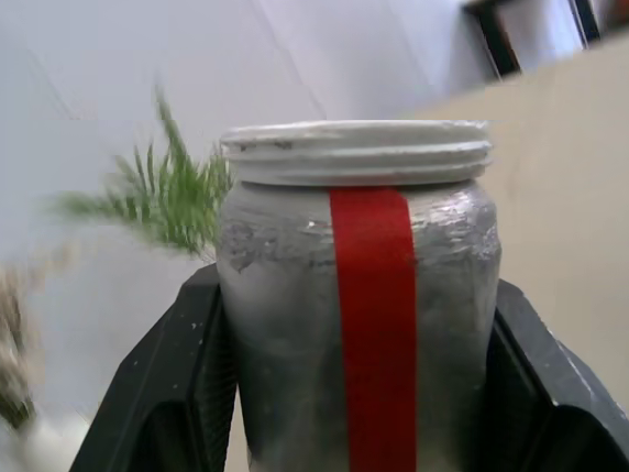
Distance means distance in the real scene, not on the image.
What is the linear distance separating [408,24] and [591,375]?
99.1 cm

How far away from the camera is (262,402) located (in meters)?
0.070

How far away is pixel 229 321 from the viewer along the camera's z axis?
0.237 feet

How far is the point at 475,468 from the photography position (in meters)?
0.072

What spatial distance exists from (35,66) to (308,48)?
0.449m

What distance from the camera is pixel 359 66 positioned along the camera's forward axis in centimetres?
85.1

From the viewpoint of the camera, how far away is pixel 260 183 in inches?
2.61

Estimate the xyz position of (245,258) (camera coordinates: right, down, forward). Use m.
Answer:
(-0.010, 0.003, 0.064)

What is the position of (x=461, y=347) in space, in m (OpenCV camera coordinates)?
(0.021, 0.016, 0.063)

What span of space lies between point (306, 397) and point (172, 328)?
0.078ft

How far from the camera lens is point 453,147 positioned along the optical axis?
6.2 cm

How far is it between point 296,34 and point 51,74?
42.1 cm

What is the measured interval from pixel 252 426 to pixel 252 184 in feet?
0.138

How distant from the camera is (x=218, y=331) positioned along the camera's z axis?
0.070 meters

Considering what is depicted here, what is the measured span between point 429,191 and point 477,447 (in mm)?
43

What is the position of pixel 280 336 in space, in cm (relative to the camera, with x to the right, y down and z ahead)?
(-0.5, 1.5, 6.3)

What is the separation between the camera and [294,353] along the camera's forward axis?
0.207ft

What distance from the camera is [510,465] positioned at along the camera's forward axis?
63 millimetres
